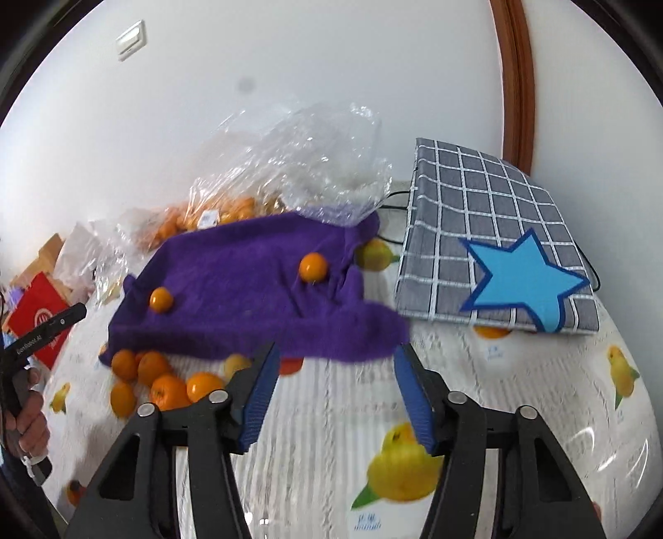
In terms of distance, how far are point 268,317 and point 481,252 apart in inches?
9.78

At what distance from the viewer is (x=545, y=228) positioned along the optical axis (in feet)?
0.825

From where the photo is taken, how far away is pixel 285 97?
1.294 ft

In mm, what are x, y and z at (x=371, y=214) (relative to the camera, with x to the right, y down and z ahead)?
(47, -90, 328)

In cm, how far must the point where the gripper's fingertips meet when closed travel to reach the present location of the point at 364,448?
9.1

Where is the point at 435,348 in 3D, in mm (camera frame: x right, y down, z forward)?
(87, 58, 208)

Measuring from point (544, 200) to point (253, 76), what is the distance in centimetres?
56.1

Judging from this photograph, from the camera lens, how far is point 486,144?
0.439 meters

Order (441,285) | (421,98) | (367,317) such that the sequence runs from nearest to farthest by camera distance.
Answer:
(367,317) → (441,285) → (421,98)

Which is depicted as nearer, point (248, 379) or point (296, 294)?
point (248, 379)

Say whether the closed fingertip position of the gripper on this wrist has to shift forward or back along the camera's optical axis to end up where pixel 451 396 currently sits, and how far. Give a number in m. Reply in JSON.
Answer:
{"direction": "back", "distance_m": 0.056}

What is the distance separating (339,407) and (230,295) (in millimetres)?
192

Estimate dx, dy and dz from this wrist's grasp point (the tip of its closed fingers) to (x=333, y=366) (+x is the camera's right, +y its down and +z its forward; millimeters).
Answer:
(-4, 37, 85)

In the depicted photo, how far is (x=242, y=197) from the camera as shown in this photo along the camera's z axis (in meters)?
0.442

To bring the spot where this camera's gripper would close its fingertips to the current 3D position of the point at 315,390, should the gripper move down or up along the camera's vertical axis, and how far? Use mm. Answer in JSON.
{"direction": "down", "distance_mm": 54}

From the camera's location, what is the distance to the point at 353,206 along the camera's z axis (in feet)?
1.065

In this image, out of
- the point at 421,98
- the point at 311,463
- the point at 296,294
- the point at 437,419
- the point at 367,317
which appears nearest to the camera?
the point at 437,419

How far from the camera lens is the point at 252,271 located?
32.4 centimetres

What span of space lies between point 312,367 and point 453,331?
13.3 centimetres

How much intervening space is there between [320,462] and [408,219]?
0.942 ft

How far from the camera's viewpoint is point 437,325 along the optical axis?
0.224 metres

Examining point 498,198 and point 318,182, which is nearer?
point 498,198

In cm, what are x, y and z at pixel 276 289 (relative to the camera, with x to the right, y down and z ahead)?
(-6.9, 0.8, 28.8)

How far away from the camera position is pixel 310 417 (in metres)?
0.181

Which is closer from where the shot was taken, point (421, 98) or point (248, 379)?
point (248, 379)

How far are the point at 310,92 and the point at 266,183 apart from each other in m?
0.206

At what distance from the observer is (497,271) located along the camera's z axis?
0.766 feet
